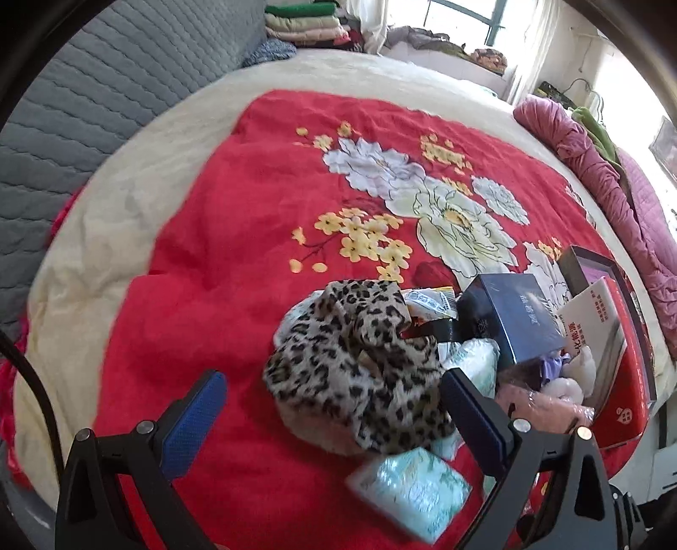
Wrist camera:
Question: Does the spot at (386, 223) fall at a range of less than 18 in from the camera?
Answer: Yes.

Question: Does the spot at (304, 432) fall at a range of less than 10 in from the camera?
Answer: Yes.

Question: Does the spot at (424, 122) fall at a range of less than 9 in from the camera?
Answer: No.

Question: Does the spot at (426, 368) fall at a range of less than 8.4 in from the camera?
Answer: Yes.

